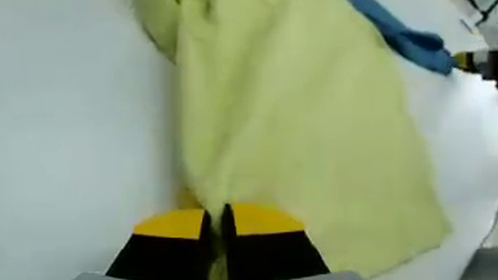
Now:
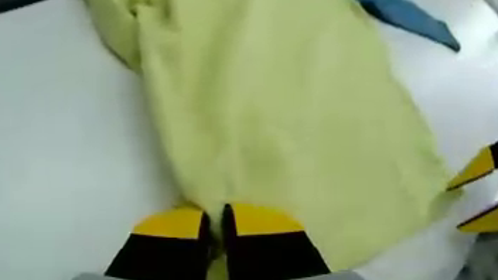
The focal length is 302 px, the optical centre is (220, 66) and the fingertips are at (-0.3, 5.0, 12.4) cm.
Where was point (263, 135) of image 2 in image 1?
[278, 143]
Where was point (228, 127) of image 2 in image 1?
[246, 131]
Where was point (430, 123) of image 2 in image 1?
[432, 160]
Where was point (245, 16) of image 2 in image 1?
[278, 26]
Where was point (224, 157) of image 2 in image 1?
[236, 159]
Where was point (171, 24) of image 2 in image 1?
[211, 19]
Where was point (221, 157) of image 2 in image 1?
[233, 158]
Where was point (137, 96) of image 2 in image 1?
[166, 85]
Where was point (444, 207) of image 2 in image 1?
[437, 238]
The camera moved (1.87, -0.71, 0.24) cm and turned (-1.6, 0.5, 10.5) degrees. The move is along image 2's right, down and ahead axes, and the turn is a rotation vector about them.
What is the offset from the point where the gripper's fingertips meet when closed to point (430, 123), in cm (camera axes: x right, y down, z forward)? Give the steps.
In image 1: (432, 160)
Lens distortion: too large to triangulate
Estimated depth: about 24.5 cm
Right of the camera: about 21.2 cm
Down from the camera: about 5.8 cm
From the fingertips = (right, down, depth) - fingertips = (21.2, 5.8, 24.5) - (-0.3, 5.0, 12.4) = (21.5, 0.8, 12.1) cm
Between the fingers? no
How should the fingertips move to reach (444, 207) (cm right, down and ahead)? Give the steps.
In image 1: (437, 238)
Lens distortion: too large to triangulate
Estimated depth: about 18.2 cm
Right of the camera: about 19.2 cm
Down from the camera: about 12.0 cm
From the fingertips = (right, down, depth) - fingertips = (19.2, 12.0, 18.2) - (-0.3, 5.0, 12.4) = (19.5, 7.0, 5.8) cm
Between the fingers? no
